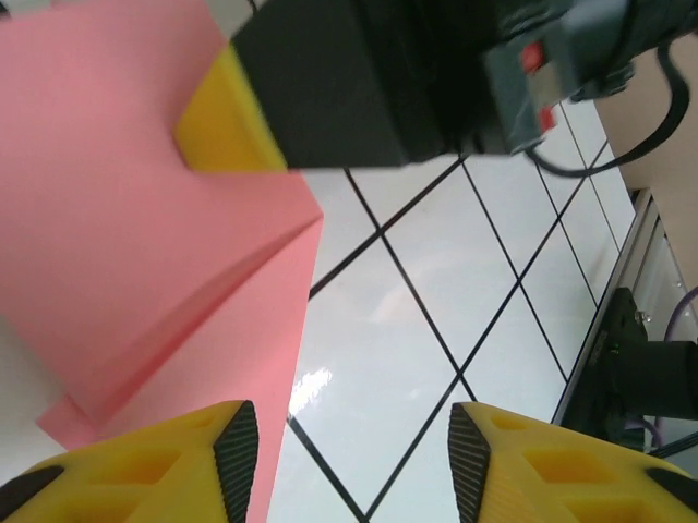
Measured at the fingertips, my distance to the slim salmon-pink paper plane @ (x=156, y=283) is 3.8 in.
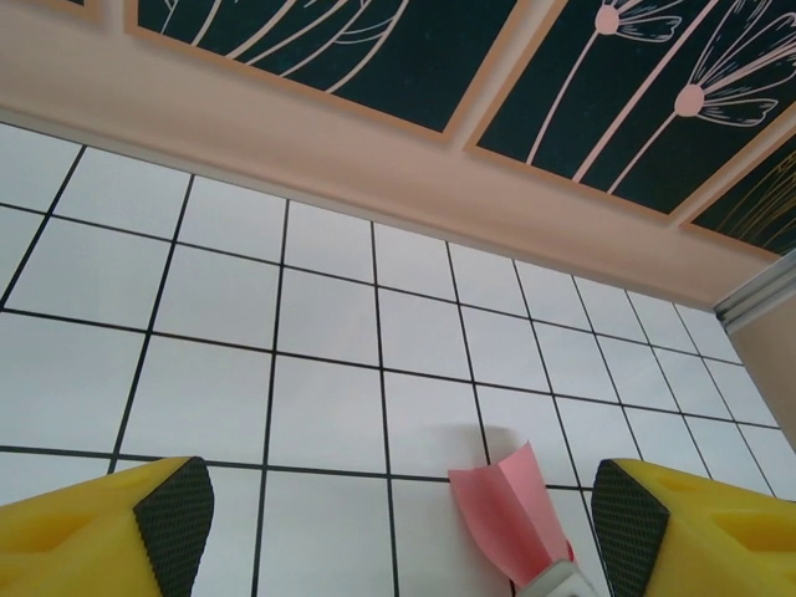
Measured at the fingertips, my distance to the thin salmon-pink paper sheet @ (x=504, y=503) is 13.2 in.
